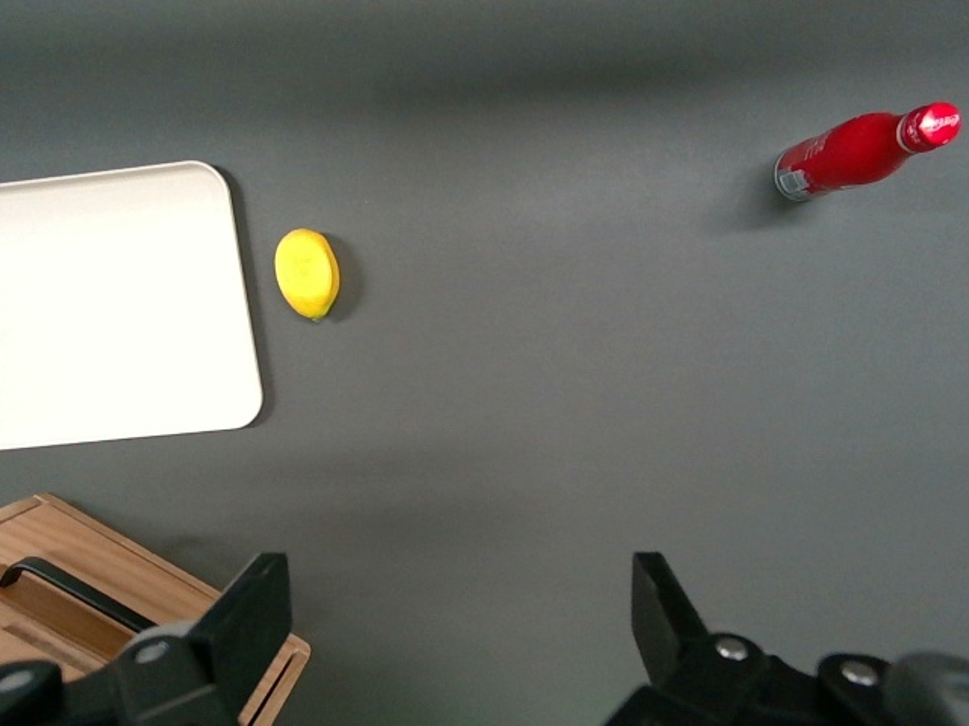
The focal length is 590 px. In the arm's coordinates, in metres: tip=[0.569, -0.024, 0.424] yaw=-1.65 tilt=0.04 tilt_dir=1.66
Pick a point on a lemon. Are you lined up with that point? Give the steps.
Lemon: at (308, 273)
Going straight down, the gripper lands at: (500, 358)
Error right in the image ≈ -0.177 m
Error up in the image ≈ 0.088 m
Image right, in the arm's axes = (cos(yaw), sin(yaw)) = (cos(-1.65), sin(-1.65)) = (-0.079, -0.997)
Image up, in the arm's axes = (-sin(yaw), cos(yaw)) = (0.997, -0.079)
Move = error right * image right + error up * image up = -0.177 * (-0.079, -0.997) + 0.088 * (0.997, -0.079) = (0.102, 0.170) m
New position = tip + move = (0.569, -0.024) + (0.102, 0.170) = (0.671, 0.146) m
Distance to move = sqrt(0.102^2 + 0.170^2) = 0.198 m
Lined up (within 0.02 m)? 0.198 >= 0.02, so no
